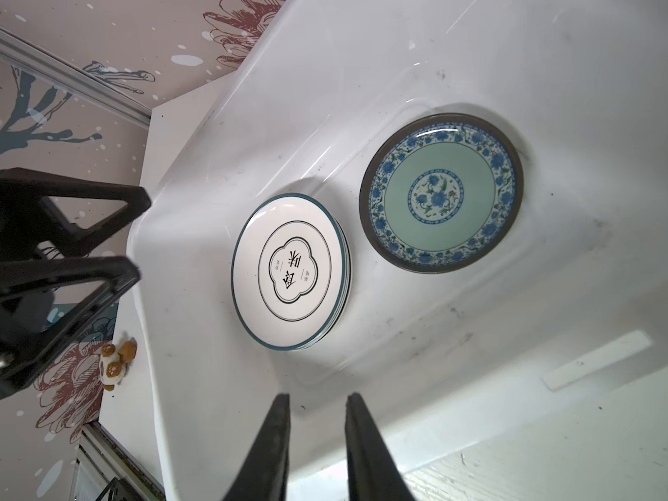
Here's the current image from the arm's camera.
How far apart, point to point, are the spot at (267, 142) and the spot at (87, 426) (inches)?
30.7
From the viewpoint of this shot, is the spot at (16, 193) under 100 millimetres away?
no
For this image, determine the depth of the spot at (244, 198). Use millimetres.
377
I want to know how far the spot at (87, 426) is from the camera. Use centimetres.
63.5
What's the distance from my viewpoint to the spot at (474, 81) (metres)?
0.292
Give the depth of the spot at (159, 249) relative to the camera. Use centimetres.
34.7
